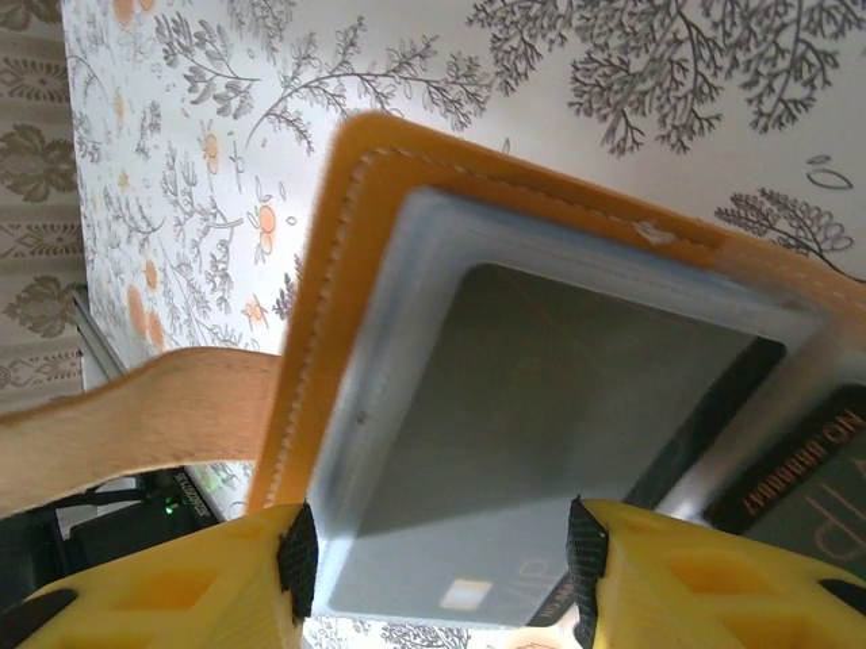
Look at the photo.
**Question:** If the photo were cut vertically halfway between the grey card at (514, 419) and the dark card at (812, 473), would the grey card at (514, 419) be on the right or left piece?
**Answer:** left

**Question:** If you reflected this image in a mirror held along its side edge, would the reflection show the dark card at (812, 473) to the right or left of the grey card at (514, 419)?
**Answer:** left

